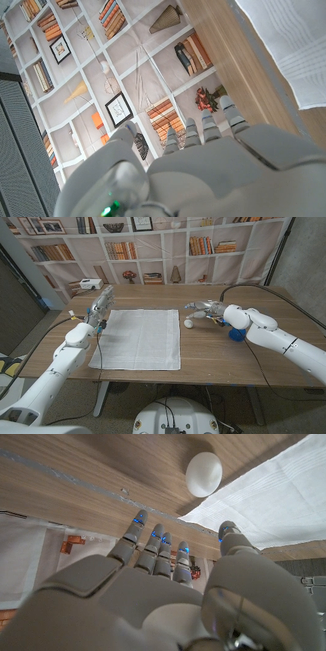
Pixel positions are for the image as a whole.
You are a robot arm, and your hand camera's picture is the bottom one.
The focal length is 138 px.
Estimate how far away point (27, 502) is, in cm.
30.7
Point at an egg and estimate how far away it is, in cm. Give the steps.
Position in the image: (203, 473)
Edge pixels: (185, 475), (221, 475)
Size in the image = 221 − 185 = 36 px
True size ≈ 4.1 cm
Distance = focal length × true size ÷ size in the image = 138 × 4.1 ÷ 36 = 15.7 cm
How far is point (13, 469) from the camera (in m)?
0.21
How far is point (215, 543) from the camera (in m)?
0.50
